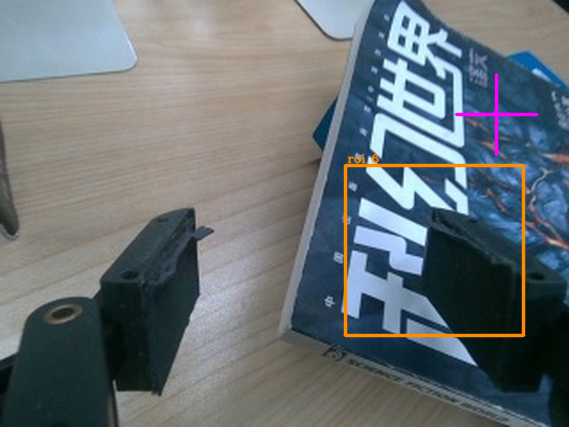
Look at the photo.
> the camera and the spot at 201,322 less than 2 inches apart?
No.
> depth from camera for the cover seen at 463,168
Roughly 5.9 inches.
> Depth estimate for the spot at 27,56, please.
Roughly 6.9 inches.
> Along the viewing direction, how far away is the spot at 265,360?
Roughly 5.6 inches.
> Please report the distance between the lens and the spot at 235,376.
Roughly 5.4 inches.
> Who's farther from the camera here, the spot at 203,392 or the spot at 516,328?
The spot at 203,392.
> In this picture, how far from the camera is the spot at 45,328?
Roughly 2.4 inches.
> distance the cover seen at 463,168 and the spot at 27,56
Roughly 7.9 inches.
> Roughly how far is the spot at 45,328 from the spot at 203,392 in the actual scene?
Roughly 3.3 inches.
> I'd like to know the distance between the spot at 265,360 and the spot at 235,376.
Roughly 0.5 inches.
